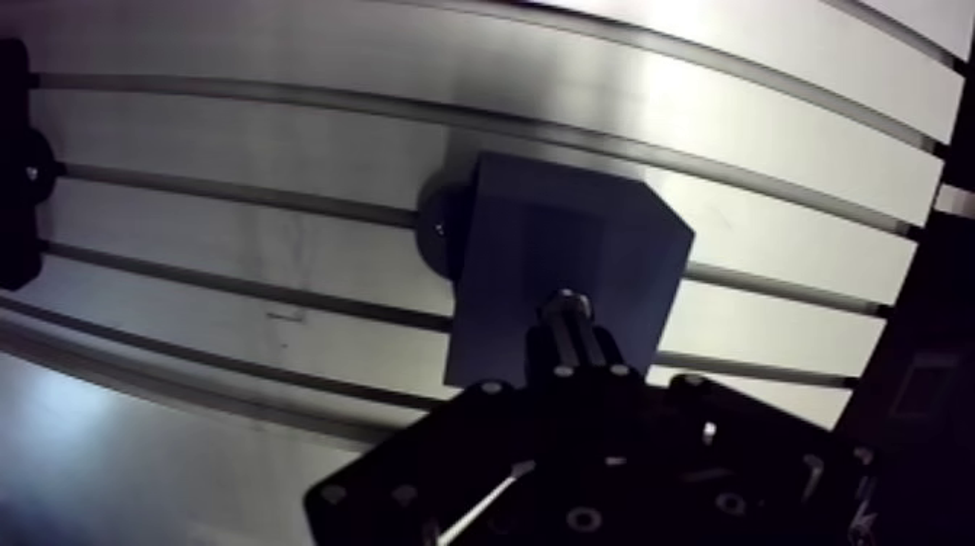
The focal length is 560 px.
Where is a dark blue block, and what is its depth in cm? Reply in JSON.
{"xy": [576, 230], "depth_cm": 17.7}
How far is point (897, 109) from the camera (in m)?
0.212
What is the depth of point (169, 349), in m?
0.294
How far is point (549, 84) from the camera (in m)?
0.224
